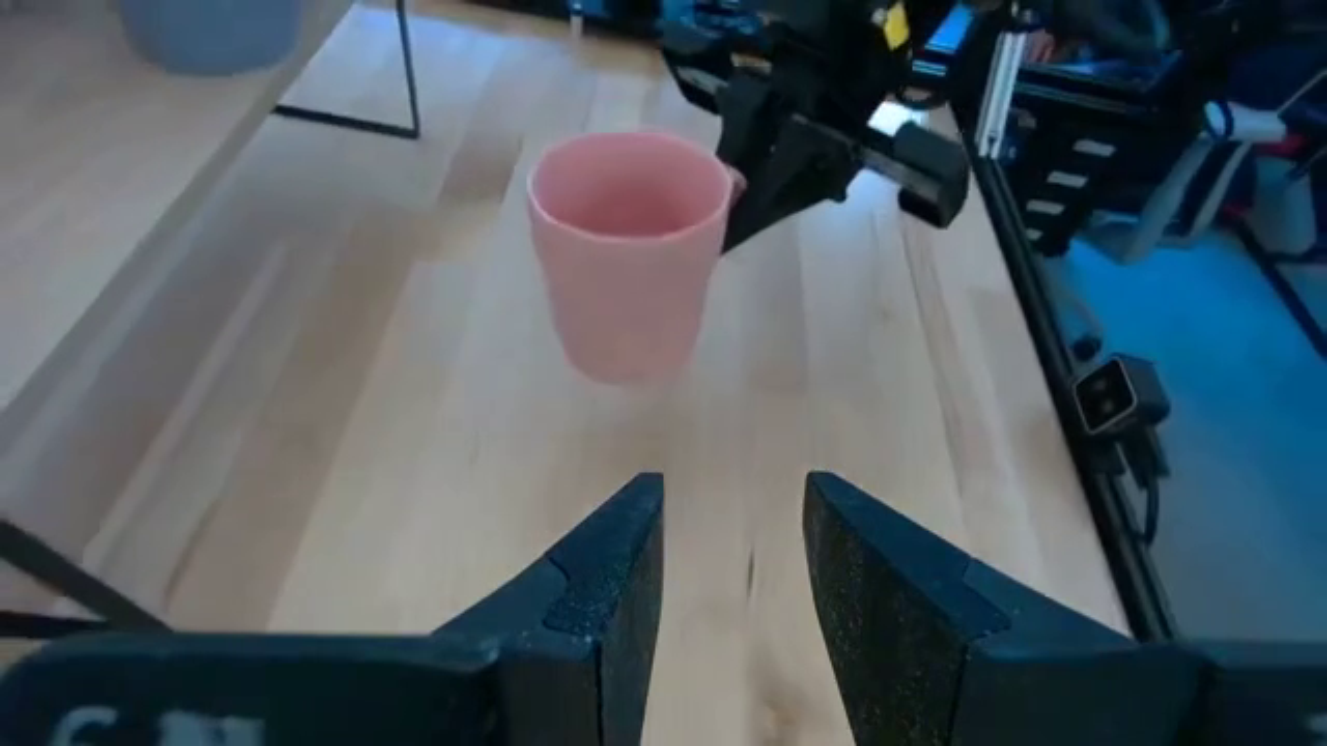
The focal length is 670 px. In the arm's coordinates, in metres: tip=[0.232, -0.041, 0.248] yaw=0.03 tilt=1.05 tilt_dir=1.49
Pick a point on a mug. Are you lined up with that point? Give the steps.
Mug: pixel (629, 189)
Where the gripper would land if lowered straight down: below the picture
Error right in the picture ≈ -0.012 m
Error up in the picture ≈ 0.234 m
Picture right, in the arm's axes = (cos(yaw), sin(yaw)) = (cos(0.03), sin(0.03)) = (1.000, 0.030)
Picture up, in the arm's axes = (-sin(yaw), cos(yaw)) = (-0.030, 1.000)
Move = error right × picture right + error up × picture up = -0.012 × (1.000, 0.030) + 0.234 × (-0.030, 1.000) = (-0.019, 0.234) m
Target = tip + move = (0.232, -0.041) + (-0.019, 0.234) = (0.213, 0.193) m
Distance to move = √((-0.019)² + 0.234²) = 0.235 m
Lined up (within 0.02 m)? 0.235 ≥ 0.02, so no
